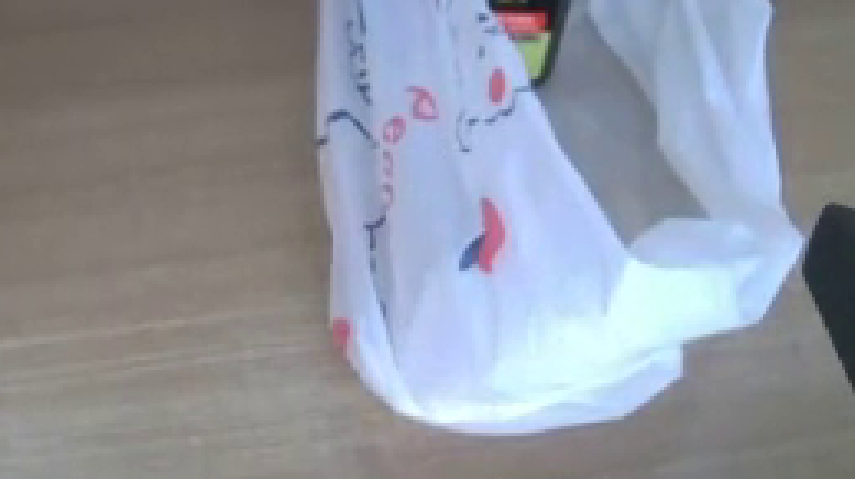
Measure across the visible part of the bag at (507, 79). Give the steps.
Real span: about 20.0 cm
Opposite edges: (317, 95), (761, 59)
Apparent span = sqrt((761 - 317)^2 + (95 - 59)^2) = 445 px
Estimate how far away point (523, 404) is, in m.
0.339
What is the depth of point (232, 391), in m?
0.437
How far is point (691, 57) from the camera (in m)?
0.491
